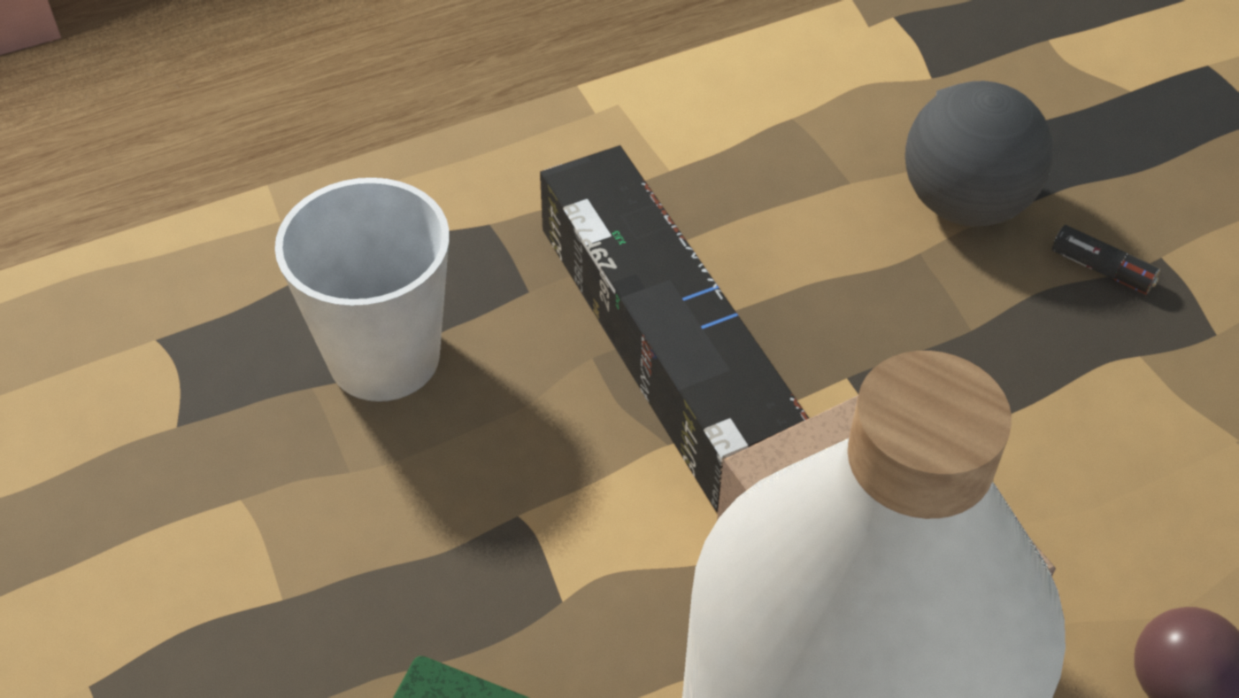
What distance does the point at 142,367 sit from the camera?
0.691 metres

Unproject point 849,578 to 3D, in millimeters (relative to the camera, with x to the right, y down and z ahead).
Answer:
(48, 48, 310)

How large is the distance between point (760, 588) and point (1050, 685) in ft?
0.234

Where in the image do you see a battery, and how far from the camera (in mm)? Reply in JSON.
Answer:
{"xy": [1105, 259], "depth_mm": 721}

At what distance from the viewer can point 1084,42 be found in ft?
2.760

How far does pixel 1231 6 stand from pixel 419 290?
0.528 meters

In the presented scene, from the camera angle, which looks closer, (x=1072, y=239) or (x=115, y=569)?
(x=115, y=569)

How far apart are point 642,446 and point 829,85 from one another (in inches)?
10.35

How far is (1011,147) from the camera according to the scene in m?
0.698

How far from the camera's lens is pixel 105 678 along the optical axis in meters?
0.593

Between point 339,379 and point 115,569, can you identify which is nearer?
point 115,569

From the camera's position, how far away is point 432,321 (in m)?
0.651

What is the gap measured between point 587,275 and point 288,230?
14.1 centimetres

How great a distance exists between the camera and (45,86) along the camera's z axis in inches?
71.81

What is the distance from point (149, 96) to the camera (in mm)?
1813

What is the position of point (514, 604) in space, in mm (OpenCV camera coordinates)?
(-43, 105, 615)

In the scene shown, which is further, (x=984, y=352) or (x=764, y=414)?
(x=984, y=352)

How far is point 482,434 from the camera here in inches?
26.33
